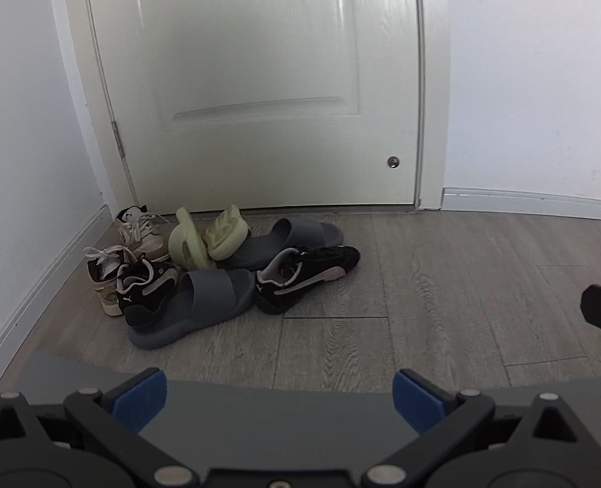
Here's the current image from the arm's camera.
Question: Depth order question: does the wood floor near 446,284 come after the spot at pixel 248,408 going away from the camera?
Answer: yes

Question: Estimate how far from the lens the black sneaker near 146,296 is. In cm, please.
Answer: 61 centimetres

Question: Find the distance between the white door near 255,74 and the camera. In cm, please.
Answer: 79 centimetres

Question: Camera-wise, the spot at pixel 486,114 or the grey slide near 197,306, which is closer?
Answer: the grey slide near 197,306

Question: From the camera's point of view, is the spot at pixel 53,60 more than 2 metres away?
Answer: no

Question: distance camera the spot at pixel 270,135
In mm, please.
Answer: 870 millimetres

